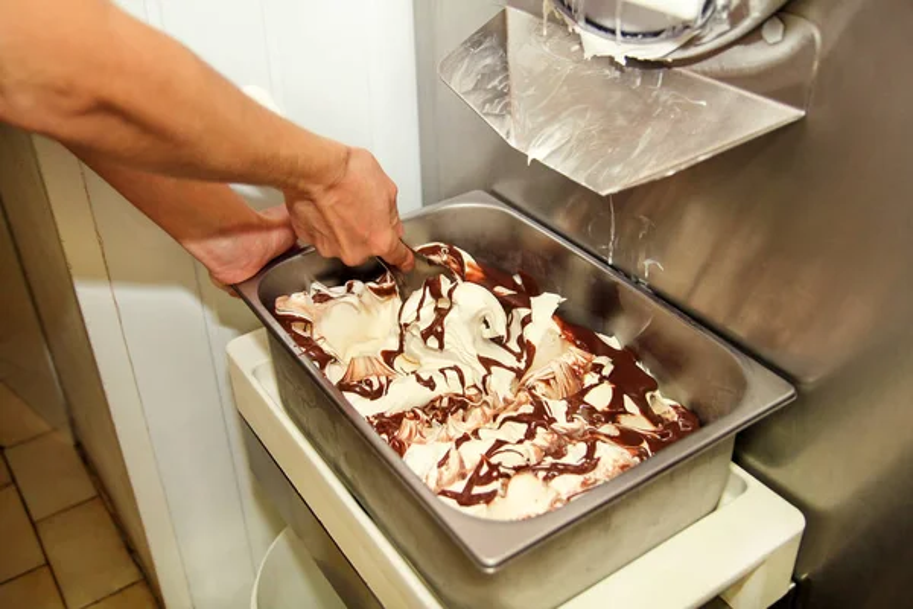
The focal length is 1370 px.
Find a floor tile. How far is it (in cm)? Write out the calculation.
Position in the image: (49, 475)
Edge pixels: (22, 443), (75, 504)
Apparent size = √((75 − 22)² + (504 − 443)²) = 81 px
Real size ≈ 9.0 cm
Depth = focal length × real size ÷ apparent size = 1370 × 9.0 ÷ 81 = 152.2 cm
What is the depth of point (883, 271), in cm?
76.8
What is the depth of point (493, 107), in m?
0.905
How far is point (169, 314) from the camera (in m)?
1.040
